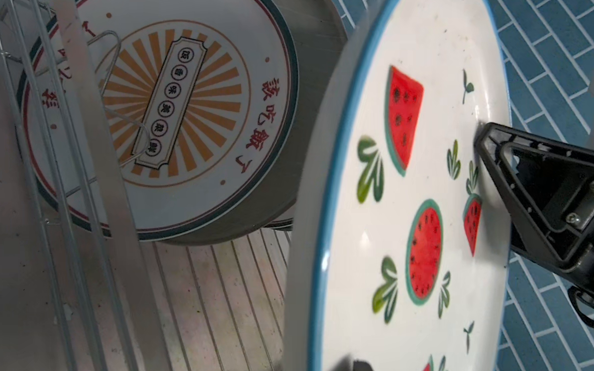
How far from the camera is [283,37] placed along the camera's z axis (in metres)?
0.217

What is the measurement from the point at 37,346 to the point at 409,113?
0.227 meters

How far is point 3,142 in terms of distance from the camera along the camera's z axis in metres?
0.232

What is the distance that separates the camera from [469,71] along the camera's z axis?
0.490 ft

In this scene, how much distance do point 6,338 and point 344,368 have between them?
19.9cm

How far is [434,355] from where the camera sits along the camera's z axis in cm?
14.5

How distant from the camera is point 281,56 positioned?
0.218 meters

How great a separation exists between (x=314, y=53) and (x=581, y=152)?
0.521ft

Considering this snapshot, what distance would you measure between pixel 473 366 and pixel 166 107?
242 millimetres

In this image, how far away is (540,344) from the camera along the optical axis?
577 mm

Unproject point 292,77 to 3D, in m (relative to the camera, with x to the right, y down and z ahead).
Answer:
(-0.002, -0.062, 0.209)

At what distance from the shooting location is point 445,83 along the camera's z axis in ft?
0.442

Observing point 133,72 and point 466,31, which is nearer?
point 466,31

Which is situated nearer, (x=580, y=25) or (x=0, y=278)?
(x=0, y=278)

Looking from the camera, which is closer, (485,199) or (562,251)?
(562,251)

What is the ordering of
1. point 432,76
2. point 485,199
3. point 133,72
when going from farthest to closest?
point 133,72 → point 485,199 → point 432,76

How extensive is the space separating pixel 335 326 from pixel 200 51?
8.39 inches

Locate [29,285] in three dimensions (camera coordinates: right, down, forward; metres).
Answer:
(-0.154, 0.054, 0.208)

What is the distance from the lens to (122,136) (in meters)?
0.231

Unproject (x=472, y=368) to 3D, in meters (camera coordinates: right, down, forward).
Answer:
(0.101, 0.098, 0.183)

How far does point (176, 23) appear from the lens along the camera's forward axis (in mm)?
244

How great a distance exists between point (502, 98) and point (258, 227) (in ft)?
0.511

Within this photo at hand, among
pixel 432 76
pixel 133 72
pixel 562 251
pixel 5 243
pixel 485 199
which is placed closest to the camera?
pixel 432 76
